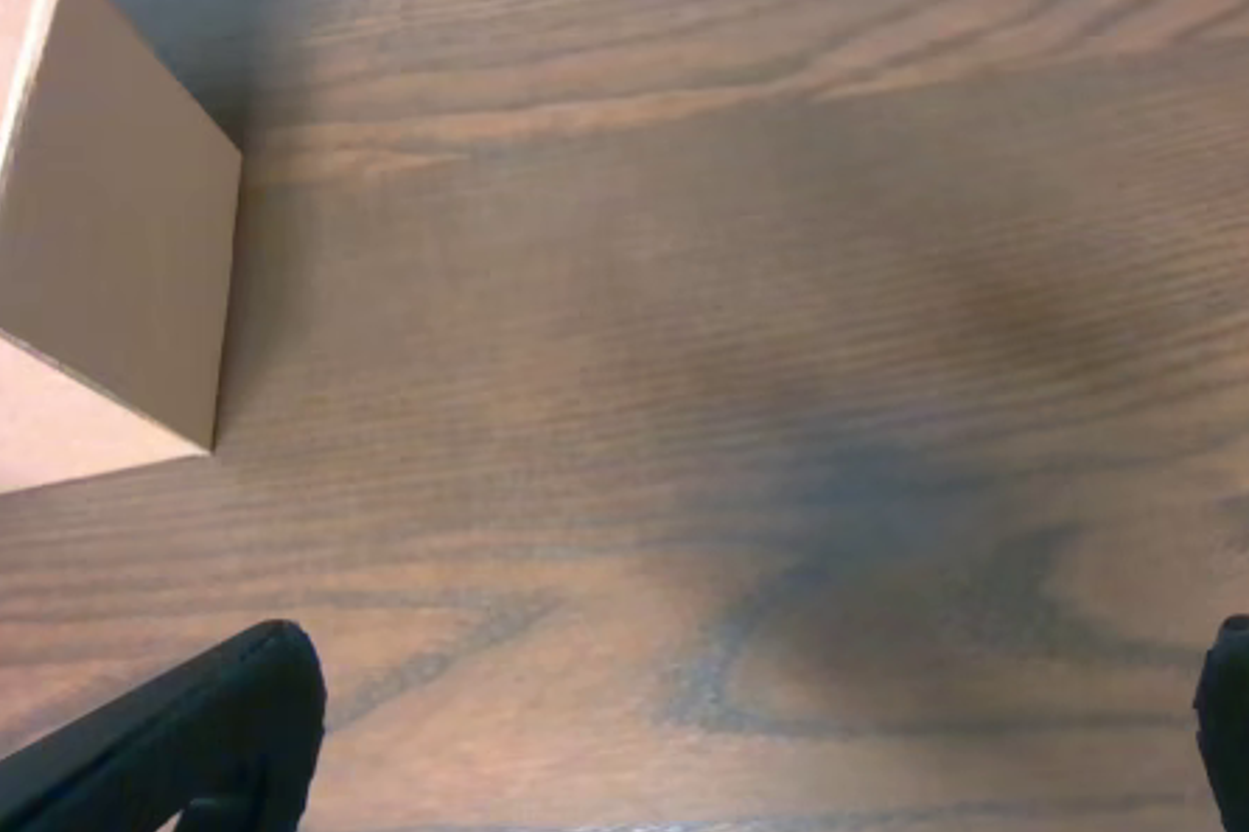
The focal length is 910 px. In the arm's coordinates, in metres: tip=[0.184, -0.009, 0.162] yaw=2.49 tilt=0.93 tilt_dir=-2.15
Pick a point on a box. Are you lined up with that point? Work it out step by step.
Box: at (51, 166)
Where the gripper would land if lowered straight down: (809, 787)
Error right in the image ~ -0.208 m
Error up in the image ~ 0.152 m
Image right, in the arm's axes = (cos(yaw), sin(yaw)) = (cos(2.49), sin(2.49)) = (-0.795, 0.606)
Image up, in the arm's axes = (-sin(yaw), cos(yaw)) = (-0.606, -0.795)
Move = error right * image right + error up * image up = -0.208 * (-0.795, 0.606) + 0.152 * (-0.606, -0.795) = (0.073, -0.247) m
New position = tip + move = (0.184, -0.009) + (0.073, -0.247) = (0.257, -0.256) m
Length of the move = sqrt(0.073**2 + (-0.247)**2) = 0.258 m
Lined up (within 0.02 m)? 0.258 >= 0.02, so no
